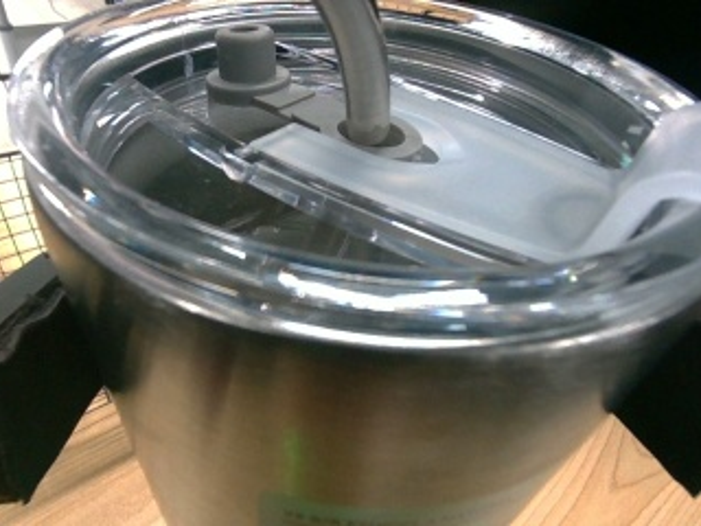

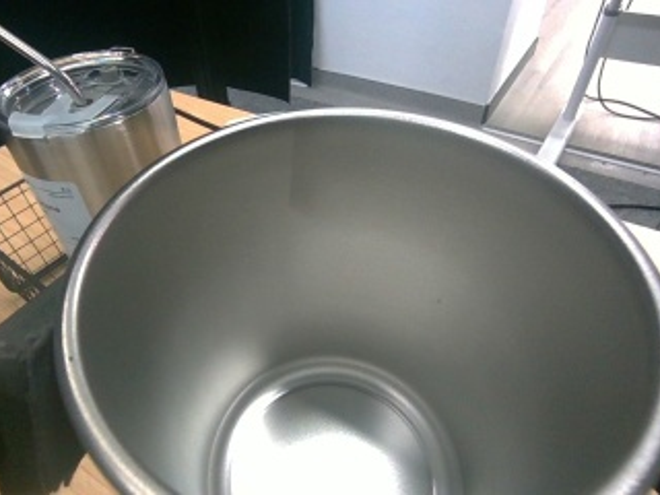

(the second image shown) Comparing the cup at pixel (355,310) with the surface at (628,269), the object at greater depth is the cup at pixel (355,310).
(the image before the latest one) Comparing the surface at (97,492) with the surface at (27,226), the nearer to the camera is the surface at (97,492).
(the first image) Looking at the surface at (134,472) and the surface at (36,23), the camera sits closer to the surface at (134,472).
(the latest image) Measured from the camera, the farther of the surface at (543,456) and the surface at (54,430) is the surface at (543,456).
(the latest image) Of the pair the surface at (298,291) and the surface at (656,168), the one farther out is the surface at (656,168).
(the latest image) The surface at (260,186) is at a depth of 3.9 inches.
